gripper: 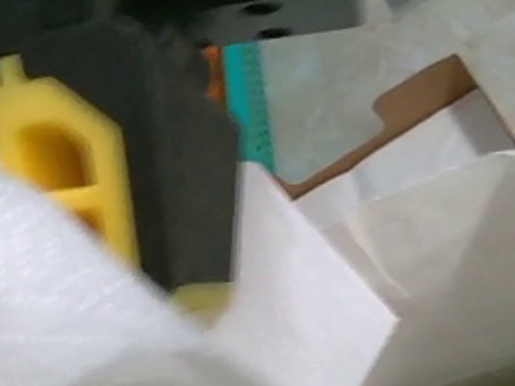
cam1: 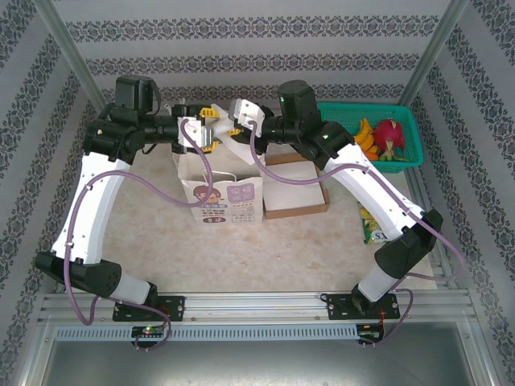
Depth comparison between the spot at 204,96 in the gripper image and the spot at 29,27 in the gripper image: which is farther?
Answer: spot at 204,96 in the gripper image
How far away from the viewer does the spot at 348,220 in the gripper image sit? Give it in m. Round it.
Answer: 0.24
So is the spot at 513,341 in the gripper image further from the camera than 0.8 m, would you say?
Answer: no
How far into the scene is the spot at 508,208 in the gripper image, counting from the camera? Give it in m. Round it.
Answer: 0.23
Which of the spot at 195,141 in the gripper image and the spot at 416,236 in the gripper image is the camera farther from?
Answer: spot at 416,236 in the gripper image
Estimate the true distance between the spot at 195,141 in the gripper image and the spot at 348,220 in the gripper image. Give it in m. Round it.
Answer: 0.13
